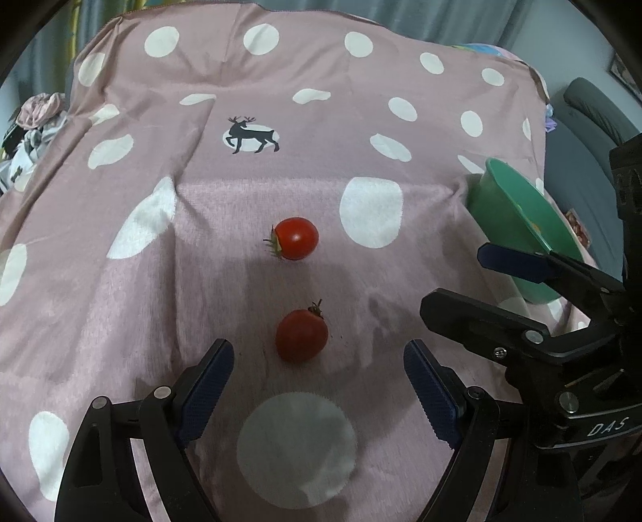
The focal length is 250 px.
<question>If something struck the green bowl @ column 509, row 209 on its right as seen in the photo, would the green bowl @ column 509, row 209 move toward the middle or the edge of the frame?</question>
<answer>the middle</answer>
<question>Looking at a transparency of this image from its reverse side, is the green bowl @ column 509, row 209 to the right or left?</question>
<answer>left</answer>
